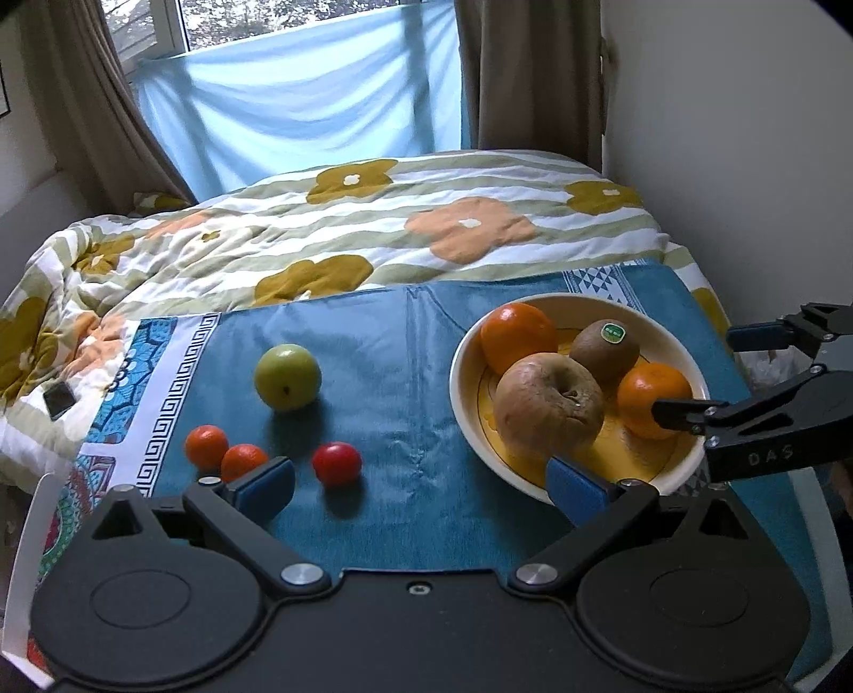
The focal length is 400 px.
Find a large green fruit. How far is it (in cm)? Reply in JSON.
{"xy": [288, 376], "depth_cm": 28.9}
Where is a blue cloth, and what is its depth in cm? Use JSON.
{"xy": [368, 85], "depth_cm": 122.2}
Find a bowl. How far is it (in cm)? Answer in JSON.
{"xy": [573, 311], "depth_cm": 33.0}
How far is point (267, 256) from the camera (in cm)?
87.9
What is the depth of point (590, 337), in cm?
28.5
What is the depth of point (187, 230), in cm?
98.6
